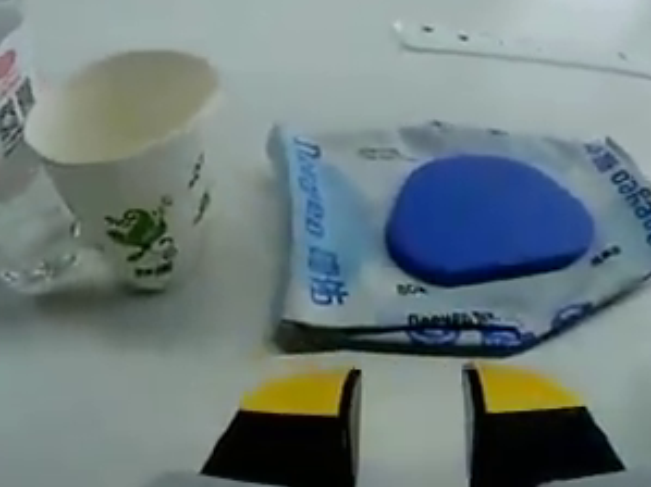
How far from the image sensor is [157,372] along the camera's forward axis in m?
0.171

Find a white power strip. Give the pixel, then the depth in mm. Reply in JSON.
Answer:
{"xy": [523, 48], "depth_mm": 375}

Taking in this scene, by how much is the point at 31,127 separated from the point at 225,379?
0.117 metres

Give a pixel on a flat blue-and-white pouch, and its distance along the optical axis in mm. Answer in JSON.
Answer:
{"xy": [473, 229], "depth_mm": 209}

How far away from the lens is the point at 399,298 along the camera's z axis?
18.6 centimetres

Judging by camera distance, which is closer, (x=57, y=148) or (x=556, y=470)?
(x=556, y=470)

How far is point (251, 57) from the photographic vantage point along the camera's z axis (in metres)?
0.324

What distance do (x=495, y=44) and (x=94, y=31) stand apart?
369mm

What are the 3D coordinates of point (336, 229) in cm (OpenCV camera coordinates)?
(0.5, -0.6, 20.7)

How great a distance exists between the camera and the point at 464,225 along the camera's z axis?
0.210 m

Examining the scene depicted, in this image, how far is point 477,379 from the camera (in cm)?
10.0

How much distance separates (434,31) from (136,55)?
30.0cm

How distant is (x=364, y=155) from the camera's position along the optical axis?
235 mm

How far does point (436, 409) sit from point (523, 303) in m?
0.064

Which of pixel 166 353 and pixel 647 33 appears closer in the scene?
pixel 166 353

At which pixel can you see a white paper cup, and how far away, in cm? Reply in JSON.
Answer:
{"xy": [131, 161], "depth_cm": 13.2}

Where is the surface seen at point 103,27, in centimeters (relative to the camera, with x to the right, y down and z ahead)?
(-21.1, -18.5, 35.3)

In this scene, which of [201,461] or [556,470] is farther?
[201,461]

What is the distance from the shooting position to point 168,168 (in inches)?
5.70

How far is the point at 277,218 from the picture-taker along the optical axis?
226 mm
